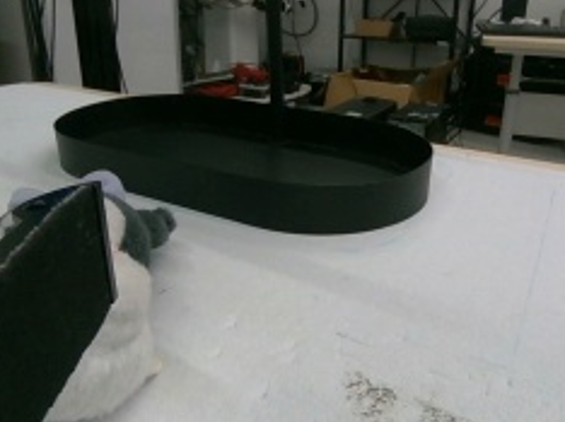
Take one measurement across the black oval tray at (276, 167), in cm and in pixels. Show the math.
Actual size ≈ 25.2 cm
Edge pixels: (57, 136), (425, 188)
Apparent size = √((425 - 57)² + (188 - 136)²) = 372 px
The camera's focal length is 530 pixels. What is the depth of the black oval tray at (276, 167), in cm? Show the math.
Distance = focal length × actual size / apparent size = 530 × 25.2 / 372 = 35.9 cm
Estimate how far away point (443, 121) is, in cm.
198.8
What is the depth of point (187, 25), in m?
3.213
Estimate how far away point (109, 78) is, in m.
1.465
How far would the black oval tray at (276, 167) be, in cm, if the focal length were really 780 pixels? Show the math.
Distance = focal length × actual size / apparent size = 780 × 25.2 / 372 = 52.8 cm
